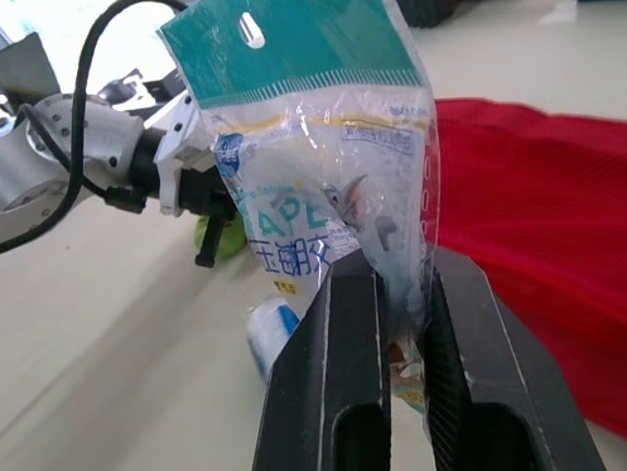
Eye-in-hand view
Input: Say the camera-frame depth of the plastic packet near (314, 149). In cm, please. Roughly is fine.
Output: Roughly 9 cm
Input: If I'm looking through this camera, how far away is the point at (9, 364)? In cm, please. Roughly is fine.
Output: Roughly 40 cm
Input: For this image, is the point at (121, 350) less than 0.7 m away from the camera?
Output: Yep
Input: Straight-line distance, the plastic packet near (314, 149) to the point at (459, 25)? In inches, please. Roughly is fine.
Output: Roughly 19 in
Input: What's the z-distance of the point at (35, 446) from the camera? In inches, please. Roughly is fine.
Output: Roughly 12 in
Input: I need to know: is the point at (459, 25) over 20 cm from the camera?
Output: Yep
